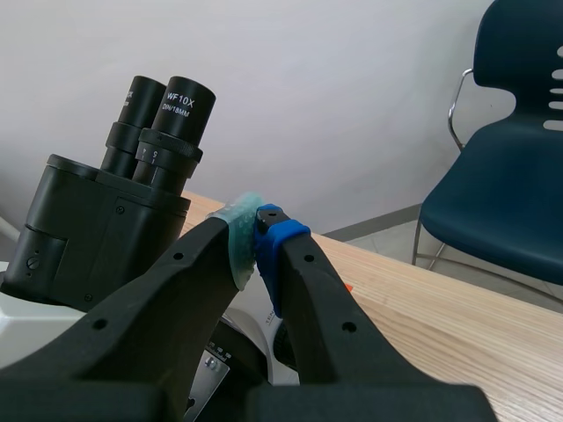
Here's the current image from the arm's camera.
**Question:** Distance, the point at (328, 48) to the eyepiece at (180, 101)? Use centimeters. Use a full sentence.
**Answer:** In the real scene, the point at (328, 48) and the eyepiece at (180, 101) are separated by 86.8 cm, point to point.

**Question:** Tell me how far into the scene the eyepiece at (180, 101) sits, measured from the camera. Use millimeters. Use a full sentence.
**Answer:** Along the camera's viewing axis, the eyepiece at (180, 101) is 185 mm out.

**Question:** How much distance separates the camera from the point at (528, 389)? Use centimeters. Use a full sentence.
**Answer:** The z-distance from the camera to the point at (528, 389) is 33.9 cm.

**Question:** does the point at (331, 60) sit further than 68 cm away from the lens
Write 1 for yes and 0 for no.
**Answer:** 1

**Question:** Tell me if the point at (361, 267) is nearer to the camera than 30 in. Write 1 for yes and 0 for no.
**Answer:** 1

